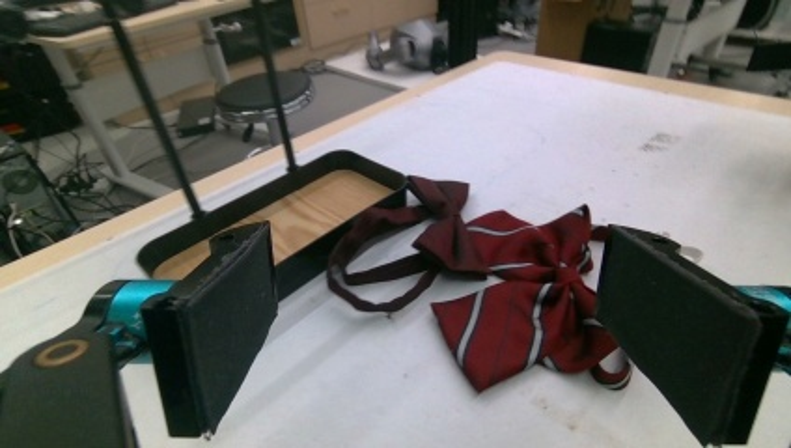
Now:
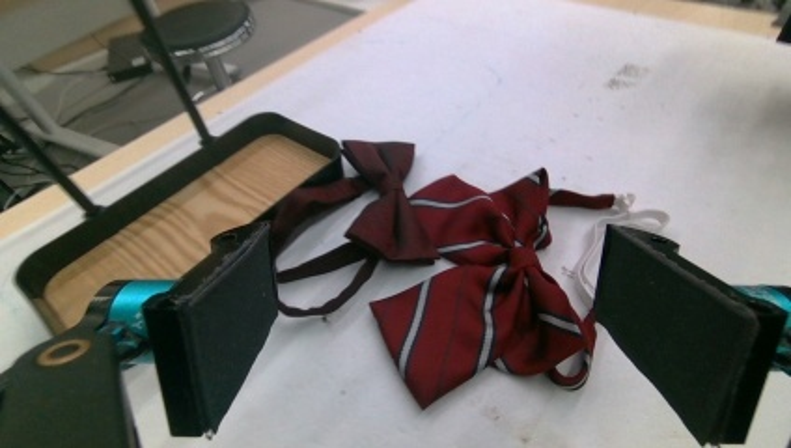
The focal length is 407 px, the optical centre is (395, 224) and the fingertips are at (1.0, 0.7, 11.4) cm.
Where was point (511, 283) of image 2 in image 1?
[558, 295]
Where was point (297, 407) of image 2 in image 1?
[365, 385]
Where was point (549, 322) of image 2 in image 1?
[592, 324]
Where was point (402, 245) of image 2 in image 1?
[460, 259]
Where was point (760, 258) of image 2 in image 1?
out of view
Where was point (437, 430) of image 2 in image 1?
[491, 412]
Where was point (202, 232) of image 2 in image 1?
[284, 240]
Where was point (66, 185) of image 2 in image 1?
[184, 190]
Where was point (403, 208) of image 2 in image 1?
[461, 230]
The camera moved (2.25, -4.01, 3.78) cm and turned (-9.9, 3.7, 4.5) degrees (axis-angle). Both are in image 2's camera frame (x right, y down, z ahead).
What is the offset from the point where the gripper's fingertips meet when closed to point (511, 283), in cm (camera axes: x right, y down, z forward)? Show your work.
In image 1: (558, 295)
Lens distortion: small
Without the rotation = (558, 295) rotated by (9.9, -3.7, -4.5) degrees = (529, 212)
Disparity in y = 212 - 283 = -71 px
Pixels from centre = 212 - 224 = -12 px
Depth = (focal length * move down - pixels from centre * move ahead) / disparity = (407 * (-4.01) - (-12) * 3.78) / (-71) = (-1632.07 - (-45.36)) / (-71) = -1586.71 / (-71) = 22.3 cm
Right of the camera = (x - centre x) * depth / focal length = (511 - 395) * 22.3 / 407 = 6.4 cm
Down from the camera = (y - centre y) * depth / focal length = (283 - 224) * 22.3 / 407 = 3.2 cm
Offset = (right, down, depth) - fingertips = (6.4, 3.2, 22.3) - (1.0, 0.7, 11.4) = (5.4, 2.5, 10.9) cm
Between the fingers? no
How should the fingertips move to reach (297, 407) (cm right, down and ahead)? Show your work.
In image 1: (365, 385)
Lens distortion: small
Without the rotation = (365, 385) rotated by (9.9, -3.7, -4.5) degrees = (350, 312)
Disparity in y = 312 - 407 = -95 px
Pixels from centre = 312 - 224 = 88 px
Depth = (focal length * move down - pixels from centre * move ahead) / disparity = (407 * (-4.01) - 88 * 3.78) / (-95) = (-1632.07 - 332.64) / (-95) = -1964.71 / (-95) = 20.7 cm
Right of the camera = (x - centre x) * depth / focal length = (297 - 395) * 20.7 / 407 = -5.0 cm
Down from the camera = (y - centre y) * depth / focal length = (407 - 224) * 20.7 / 407 = 9.3 cm
Offset = (right, down, depth) - fingertips = (-5.0, 9.3, 20.7) - (1.0, 0.7, 11.4) = (-6.0, 8.6, 9.3) cm
Between the fingers? no
